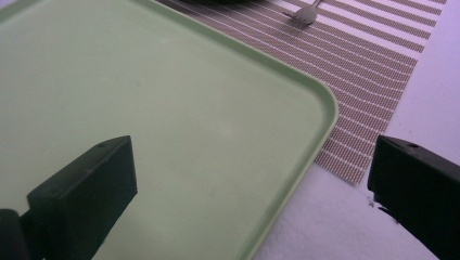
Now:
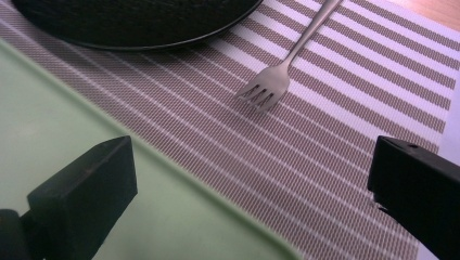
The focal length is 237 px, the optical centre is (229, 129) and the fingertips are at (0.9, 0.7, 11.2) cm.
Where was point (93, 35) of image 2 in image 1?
out of view
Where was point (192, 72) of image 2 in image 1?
[252, 12]
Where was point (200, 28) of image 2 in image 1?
out of view
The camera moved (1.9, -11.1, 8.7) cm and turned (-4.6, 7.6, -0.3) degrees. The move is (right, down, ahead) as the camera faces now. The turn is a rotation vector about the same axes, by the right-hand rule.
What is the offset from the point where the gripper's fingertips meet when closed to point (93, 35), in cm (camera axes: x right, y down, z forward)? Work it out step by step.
Match in image 1: out of view, so can't triangulate
Depth by eye: about 15.5 cm
Right of the camera: about -9.0 cm
Down from the camera: about -6.3 cm
From the fingertips = (right, down, depth) - fingertips = (-9.0, -6.3, 15.5) - (0.9, 0.7, 11.2) = (-9.9, -7.0, 4.3) cm
Would the fingertips close on that exact spot? no
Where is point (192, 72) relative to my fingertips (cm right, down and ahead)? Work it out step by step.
Match in image 1: (252, 12)
Lens distortion: small
With the camera's turn undone = (252, 12) rotated by (4.6, -7.6, 0.3) degrees = (221, -12)
Shift in y = -12 - 72 = -84 px
Pixels from centre = -12 - 129 = -141 px
Depth = (focal length * move down - pixels from centre * move ahead) / shift = (237 * (-11.1) - (-141) * 8.7) / (-84) = (-2630.7 - (-1226.7)) / (-84) = -1404 / (-84) = 16.7 cm
Right of the camera = (x - centre x) * depth / focal length = (192 - 229) * 16.7 / 237 = -2.6 cm
Down from the camera = (y - centre y) * depth / focal length = (72 - 129) * 16.7 / 237 = -4.0 cm
From the fingertips = (right, down, depth) - fingertips = (-2.6, -4.0, 16.7) - (0.9, 0.7, 11.2) = (-3.5, -4.7, 5.5) cm
Would the fingertips close on that exact spot? no
